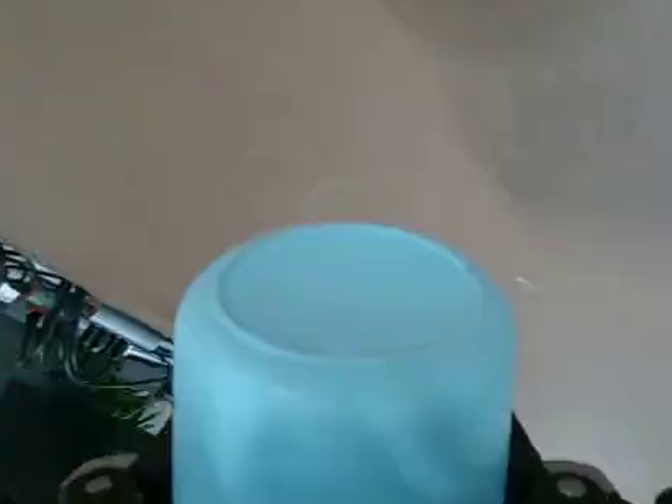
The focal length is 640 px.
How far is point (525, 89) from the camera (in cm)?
18.6
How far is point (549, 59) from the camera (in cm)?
17.3
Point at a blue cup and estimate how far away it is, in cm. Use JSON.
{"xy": [345, 378], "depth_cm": 8.8}
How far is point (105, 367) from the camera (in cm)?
74.9
